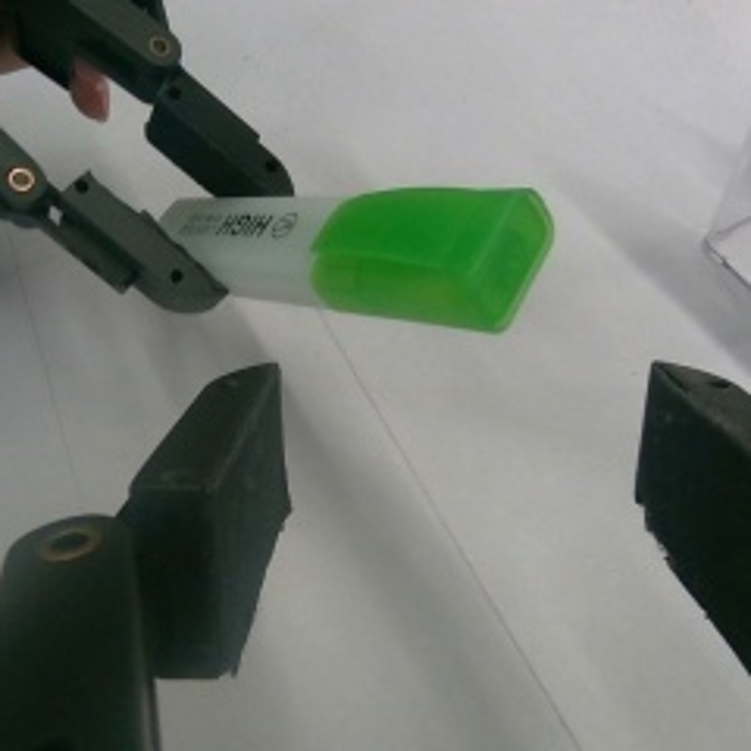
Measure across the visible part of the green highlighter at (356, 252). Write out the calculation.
True size ≈ 2.1 cm
Opposite edges: (356, 198), (356, 311)
Apparent size = 311 - 198 = 113 px
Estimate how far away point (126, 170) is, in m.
0.285
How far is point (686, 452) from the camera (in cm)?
8.8
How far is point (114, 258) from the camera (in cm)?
15.2
